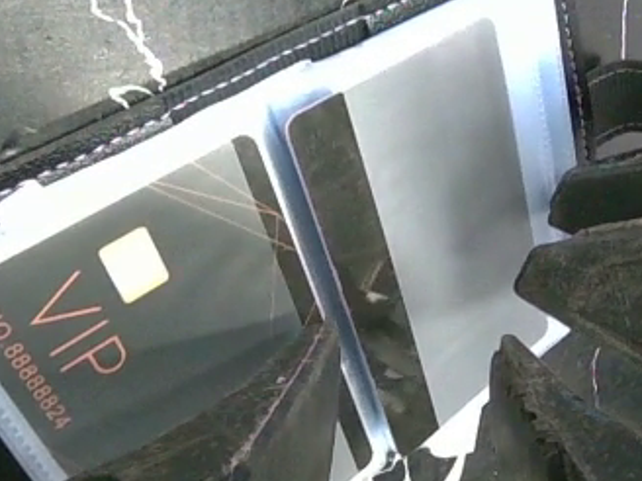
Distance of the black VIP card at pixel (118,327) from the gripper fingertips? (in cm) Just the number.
5.4
